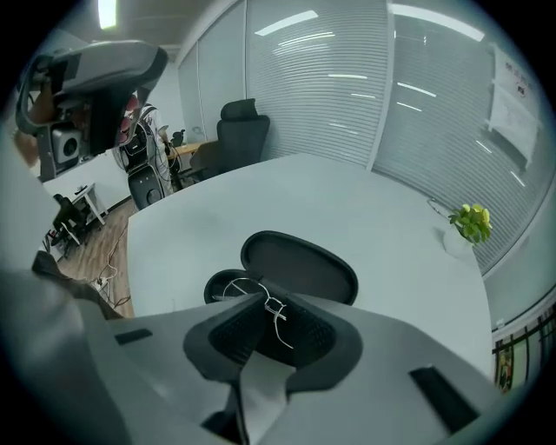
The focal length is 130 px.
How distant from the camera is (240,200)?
0.353 metres

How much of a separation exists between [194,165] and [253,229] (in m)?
1.163

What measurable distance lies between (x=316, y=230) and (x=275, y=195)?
0.556ft

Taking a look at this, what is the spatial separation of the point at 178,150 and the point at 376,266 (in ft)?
6.211

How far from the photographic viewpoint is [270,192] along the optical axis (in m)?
0.388

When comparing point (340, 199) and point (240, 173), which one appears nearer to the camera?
point (340, 199)

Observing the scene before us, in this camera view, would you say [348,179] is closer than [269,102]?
Yes

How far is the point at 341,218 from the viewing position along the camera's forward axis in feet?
0.993

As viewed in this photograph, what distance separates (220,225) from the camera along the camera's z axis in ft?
0.911

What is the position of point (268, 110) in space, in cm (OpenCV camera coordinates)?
(-7.2, -86.2, 81.4)

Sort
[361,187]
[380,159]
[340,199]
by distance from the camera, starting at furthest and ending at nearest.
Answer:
[380,159] → [361,187] → [340,199]

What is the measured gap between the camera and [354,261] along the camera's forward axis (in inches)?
8.41

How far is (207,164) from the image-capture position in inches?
40.77

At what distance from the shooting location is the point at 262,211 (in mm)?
318

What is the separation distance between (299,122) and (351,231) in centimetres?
82.7

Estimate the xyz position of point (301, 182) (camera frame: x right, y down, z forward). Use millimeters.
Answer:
(87, -150, 451)

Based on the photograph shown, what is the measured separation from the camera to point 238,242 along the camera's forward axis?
0.244m
